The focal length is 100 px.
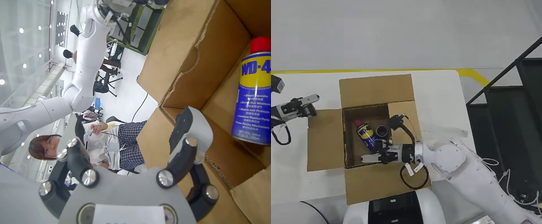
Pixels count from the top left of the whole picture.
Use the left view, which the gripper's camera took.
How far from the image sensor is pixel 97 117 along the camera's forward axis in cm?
389.8

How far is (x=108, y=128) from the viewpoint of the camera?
1013mm

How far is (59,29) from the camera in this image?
4.45 metres

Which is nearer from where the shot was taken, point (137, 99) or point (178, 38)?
point (178, 38)

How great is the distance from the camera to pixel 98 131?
0.91 m

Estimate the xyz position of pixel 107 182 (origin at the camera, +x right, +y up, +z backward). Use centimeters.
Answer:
(-1.4, -4.2, -5.6)

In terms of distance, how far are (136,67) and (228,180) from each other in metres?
2.14

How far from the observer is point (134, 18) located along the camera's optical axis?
122.7cm

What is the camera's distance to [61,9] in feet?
13.31

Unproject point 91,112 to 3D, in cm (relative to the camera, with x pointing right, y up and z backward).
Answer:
(-150.4, -14.4, -377.0)

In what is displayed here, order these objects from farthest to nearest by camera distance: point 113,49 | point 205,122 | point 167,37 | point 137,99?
point 113,49, point 137,99, point 167,37, point 205,122

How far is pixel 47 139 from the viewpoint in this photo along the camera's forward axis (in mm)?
728

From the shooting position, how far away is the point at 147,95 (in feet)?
5.18

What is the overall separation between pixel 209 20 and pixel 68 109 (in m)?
0.46

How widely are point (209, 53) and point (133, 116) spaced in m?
1.74

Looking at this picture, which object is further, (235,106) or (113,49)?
(113,49)

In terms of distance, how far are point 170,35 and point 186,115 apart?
0.692ft
